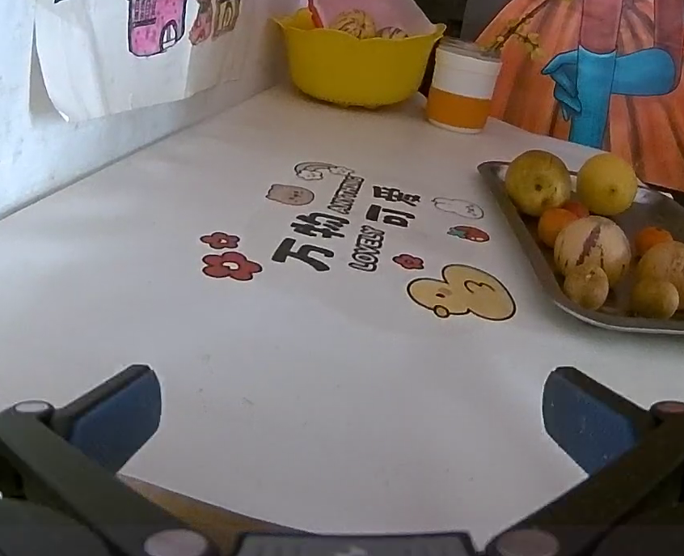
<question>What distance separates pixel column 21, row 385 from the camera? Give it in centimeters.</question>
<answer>Its depth is about 19.2cm.</answer>
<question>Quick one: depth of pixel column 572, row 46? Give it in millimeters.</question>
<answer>The camera is 959mm from pixel column 572, row 46.</answer>
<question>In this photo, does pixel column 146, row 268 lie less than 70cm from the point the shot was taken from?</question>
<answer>Yes</answer>
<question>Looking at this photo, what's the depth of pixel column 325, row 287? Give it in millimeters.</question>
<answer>It's 307mm away.</answer>
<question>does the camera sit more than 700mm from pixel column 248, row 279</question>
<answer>No</answer>
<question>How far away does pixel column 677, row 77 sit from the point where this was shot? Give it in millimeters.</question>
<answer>Its depth is about 937mm.</answer>
